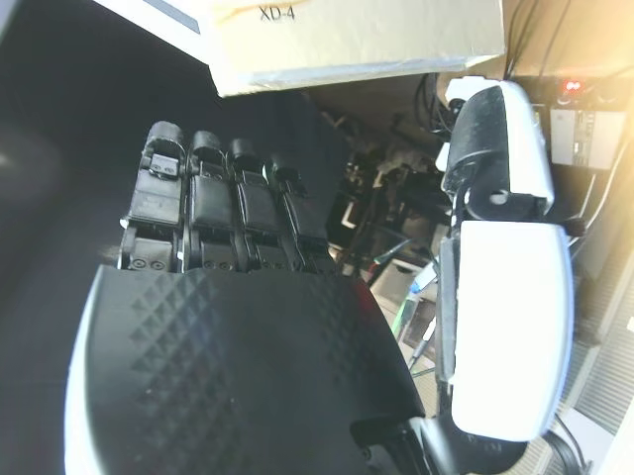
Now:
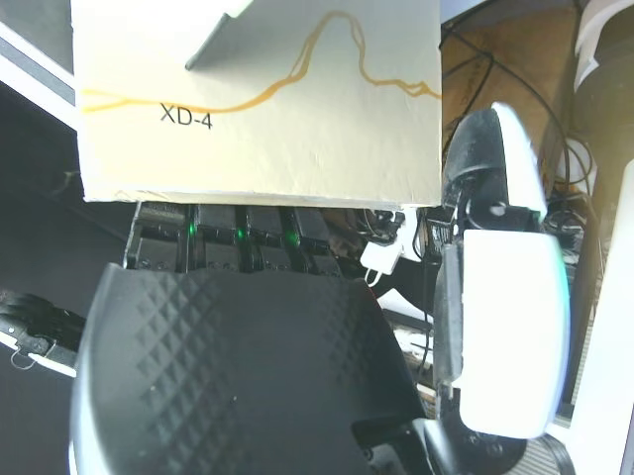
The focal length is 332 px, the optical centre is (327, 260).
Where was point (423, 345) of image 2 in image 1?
hidden
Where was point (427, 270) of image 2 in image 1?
hidden
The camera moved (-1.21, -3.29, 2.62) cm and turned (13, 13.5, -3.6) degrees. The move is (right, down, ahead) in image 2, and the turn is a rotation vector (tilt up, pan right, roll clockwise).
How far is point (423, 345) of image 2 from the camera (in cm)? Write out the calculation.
In image 1: hidden, so can't triangulate
Depth by eye ≈ 105.0 cm
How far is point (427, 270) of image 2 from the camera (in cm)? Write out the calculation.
In image 1: hidden, so can't triangulate
Depth by eye ≈ 79.4 cm
